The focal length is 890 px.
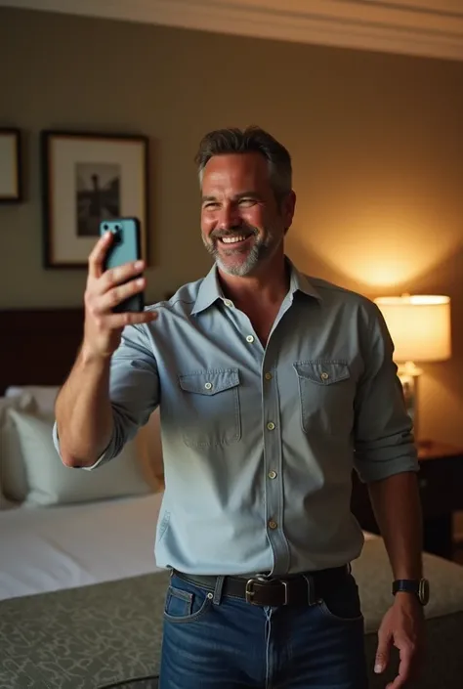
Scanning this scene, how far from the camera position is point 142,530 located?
2.71 meters

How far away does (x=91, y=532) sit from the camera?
2.69 metres

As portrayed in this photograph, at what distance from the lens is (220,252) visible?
1479mm

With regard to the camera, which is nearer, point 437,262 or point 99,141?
point 99,141

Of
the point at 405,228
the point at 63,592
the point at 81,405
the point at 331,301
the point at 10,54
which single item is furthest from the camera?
the point at 405,228

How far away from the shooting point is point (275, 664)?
1.35 metres

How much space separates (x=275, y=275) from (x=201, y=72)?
7.83 ft

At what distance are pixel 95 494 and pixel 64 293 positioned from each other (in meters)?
0.92

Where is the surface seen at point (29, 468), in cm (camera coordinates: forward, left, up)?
(298, 68, -42)

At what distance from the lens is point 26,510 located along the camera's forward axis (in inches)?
114

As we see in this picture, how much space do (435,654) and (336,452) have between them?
0.84 metres

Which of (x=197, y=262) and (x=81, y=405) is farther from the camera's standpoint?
(x=197, y=262)

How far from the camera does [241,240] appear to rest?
147 cm

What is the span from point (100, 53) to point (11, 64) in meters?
0.36

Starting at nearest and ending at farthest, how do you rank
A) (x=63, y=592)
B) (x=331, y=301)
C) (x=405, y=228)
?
(x=331, y=301)
(x=63, y=592)
(x=405, y=228)

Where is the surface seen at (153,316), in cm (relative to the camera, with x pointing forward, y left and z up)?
(119, 10, 4)

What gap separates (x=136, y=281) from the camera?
1158mm

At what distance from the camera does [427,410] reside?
4.39 m

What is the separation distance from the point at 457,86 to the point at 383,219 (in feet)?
2.55

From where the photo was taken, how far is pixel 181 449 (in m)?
1.42

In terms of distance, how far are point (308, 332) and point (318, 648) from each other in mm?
510

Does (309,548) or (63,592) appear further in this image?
(63,592)

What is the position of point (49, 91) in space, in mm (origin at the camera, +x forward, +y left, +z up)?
(3424, 703, 977)
